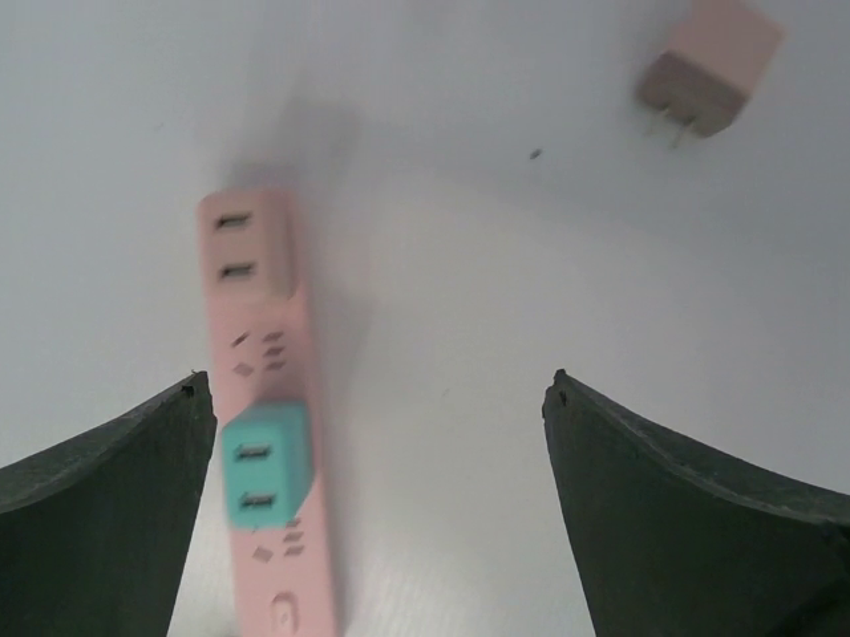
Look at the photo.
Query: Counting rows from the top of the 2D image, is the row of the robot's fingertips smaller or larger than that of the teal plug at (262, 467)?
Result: smaller
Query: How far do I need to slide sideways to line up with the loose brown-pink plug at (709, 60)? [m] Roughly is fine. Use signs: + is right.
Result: 0.14
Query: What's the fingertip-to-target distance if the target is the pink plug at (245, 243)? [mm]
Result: 88
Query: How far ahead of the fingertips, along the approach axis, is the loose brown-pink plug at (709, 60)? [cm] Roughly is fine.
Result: 15
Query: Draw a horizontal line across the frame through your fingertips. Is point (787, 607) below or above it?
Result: below
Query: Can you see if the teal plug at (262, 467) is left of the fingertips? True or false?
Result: true
